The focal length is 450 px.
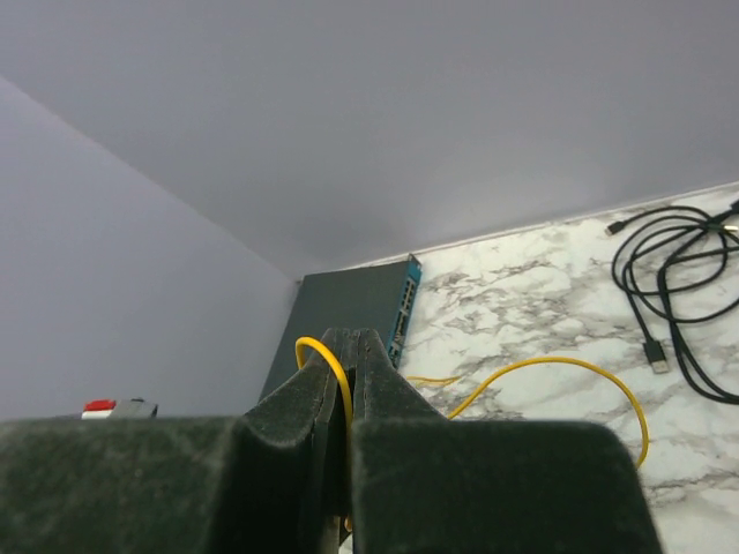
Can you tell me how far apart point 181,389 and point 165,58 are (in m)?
0.578

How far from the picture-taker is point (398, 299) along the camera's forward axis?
0.828 meters

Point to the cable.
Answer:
(554, 359)

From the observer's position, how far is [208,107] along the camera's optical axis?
70.9cm

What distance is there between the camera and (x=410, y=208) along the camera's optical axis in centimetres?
82.6

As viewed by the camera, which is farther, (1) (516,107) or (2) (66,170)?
(2) (66,170)

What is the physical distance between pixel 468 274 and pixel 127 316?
2.029 ft

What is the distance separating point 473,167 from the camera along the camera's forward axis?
2.336 feet

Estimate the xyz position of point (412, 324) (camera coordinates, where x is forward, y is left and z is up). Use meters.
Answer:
(0.837, -0.074, -0.084)

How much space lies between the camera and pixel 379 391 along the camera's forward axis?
9.0 centimetres

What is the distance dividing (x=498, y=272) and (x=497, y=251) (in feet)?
0.159

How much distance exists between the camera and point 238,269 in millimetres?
1021

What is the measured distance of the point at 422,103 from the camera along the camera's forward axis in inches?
24.69

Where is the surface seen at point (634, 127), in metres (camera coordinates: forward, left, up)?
(0.592, -0.346, 0.201)

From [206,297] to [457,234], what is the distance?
1.739ft

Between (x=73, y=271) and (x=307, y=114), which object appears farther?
(x=73, y=271)

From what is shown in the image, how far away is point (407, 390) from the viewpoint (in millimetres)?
91

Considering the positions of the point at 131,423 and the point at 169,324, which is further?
the point at 169,324
